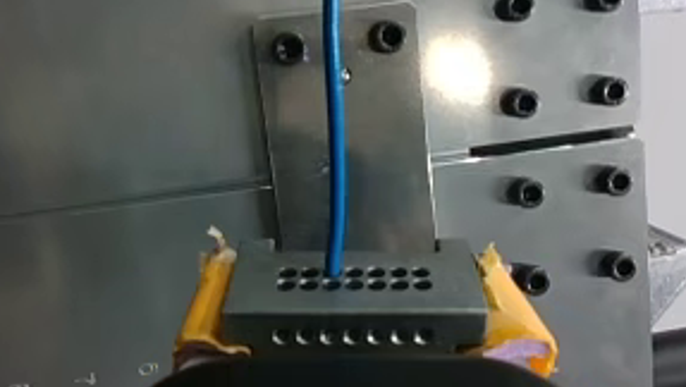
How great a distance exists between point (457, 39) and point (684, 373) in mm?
174

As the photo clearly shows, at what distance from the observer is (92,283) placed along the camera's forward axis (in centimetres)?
22.3

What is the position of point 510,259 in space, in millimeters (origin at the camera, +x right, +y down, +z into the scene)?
(56, 22, 242)

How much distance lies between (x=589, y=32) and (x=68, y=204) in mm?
172

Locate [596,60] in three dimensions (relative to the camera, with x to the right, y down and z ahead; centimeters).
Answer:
(8.2, -4.3, 23.3)

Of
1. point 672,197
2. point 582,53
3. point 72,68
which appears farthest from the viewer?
point 672,197

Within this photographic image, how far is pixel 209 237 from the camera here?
22.6cm

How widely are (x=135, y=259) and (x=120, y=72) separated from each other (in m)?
0.06

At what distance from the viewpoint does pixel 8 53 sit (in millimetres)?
207

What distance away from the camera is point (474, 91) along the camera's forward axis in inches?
9.03

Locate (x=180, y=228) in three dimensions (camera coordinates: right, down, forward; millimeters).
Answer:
(-51, 11, 224)

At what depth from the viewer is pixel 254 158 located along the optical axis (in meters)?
0.22

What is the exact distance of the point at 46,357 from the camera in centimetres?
22.6

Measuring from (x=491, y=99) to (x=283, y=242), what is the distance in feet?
0.27

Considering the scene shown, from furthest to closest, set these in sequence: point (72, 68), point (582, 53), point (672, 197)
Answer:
point (672, 197) → point (582, 53) → point (72, 68)

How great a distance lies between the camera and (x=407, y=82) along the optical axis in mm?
221

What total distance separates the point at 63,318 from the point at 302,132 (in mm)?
94

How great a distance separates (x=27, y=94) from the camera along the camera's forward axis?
0.689 ft

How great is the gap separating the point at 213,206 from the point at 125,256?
0.03 metres

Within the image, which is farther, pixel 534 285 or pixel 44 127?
pixel 534 285

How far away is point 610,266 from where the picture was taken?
0.799 ft

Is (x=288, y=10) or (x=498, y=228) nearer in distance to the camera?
(x=288, y=10)
